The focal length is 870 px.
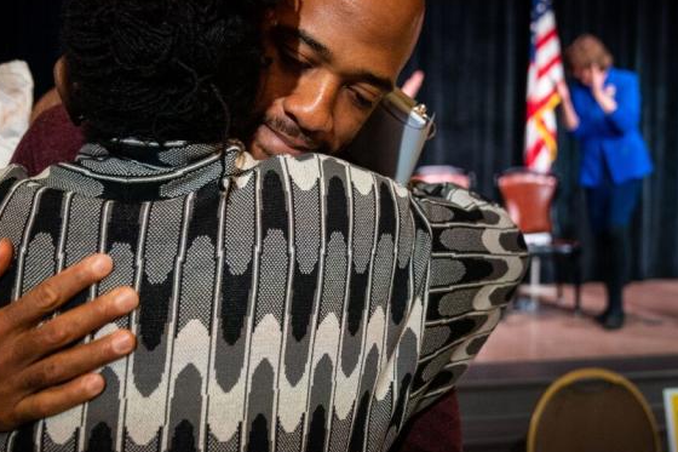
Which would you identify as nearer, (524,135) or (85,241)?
(85,241)

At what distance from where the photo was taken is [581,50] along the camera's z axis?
5.00 m

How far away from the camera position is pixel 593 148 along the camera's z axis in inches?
199

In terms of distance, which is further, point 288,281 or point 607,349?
point 607,349

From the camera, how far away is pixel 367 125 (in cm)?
139

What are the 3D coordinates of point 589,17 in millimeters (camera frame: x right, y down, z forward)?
(2302, -1918, 7830)

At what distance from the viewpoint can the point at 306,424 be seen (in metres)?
0.77

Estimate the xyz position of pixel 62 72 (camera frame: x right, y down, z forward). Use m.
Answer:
(-0.27, -0.15, 0.88)

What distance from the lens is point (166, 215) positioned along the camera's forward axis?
0.74 metres

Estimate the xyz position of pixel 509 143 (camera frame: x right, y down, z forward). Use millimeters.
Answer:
(1513, -732, 7611)

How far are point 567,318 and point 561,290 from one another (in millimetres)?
985

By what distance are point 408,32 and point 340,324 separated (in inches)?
21.5

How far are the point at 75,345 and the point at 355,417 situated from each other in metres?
0.25

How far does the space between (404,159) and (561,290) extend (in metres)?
5.27

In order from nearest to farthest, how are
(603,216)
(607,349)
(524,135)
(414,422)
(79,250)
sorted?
1. (79,250)
2. (414,422)
3. (607,349)
4. (603,216)
5. (524,135)

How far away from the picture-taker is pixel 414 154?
4.73 feet

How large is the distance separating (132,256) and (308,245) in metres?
0.15

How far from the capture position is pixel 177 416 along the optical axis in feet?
2.41

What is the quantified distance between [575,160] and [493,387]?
191 inches

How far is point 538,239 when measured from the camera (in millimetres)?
5732

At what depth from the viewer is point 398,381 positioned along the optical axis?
0.82 m

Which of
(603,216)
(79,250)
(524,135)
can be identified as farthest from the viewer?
(524,135)
